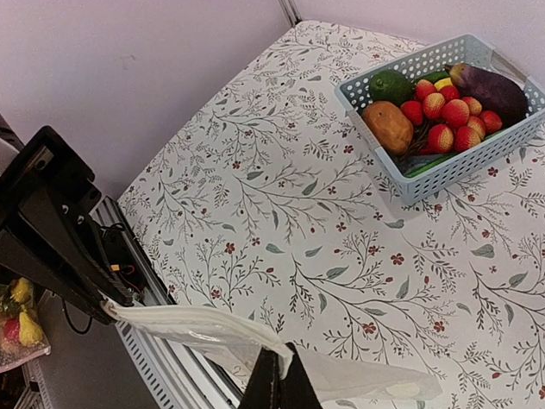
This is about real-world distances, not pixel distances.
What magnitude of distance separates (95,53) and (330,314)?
0.661 m

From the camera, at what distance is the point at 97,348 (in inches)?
18.63

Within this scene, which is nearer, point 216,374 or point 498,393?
point 498,393

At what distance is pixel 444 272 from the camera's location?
12.73 inches

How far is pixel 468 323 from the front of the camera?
28.2 cm

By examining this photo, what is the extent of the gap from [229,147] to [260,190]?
0.137 m

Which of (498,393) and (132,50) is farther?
(132,50)

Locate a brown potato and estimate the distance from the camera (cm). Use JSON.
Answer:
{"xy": [387, 126], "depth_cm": 36.3}

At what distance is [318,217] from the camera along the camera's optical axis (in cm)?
43.0

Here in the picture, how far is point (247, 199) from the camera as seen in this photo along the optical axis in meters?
0.496

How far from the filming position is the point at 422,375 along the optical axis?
27.7 centimetres

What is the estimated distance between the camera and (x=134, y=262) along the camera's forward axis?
52.6cm

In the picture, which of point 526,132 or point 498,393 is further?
point 526,132

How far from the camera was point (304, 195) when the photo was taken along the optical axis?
0.457 m

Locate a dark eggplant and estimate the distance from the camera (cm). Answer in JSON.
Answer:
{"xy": [493, 88], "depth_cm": 31.9}

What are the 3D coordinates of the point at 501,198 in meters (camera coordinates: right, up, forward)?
(0.322, 0.007, 0.327)

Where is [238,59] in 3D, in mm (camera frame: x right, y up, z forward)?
(-94, 398, 737)

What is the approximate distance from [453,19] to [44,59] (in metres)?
0.817

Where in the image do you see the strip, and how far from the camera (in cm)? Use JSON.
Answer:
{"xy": [214, 329], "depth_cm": 10.3}

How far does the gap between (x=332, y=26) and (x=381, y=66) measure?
1.144 feet
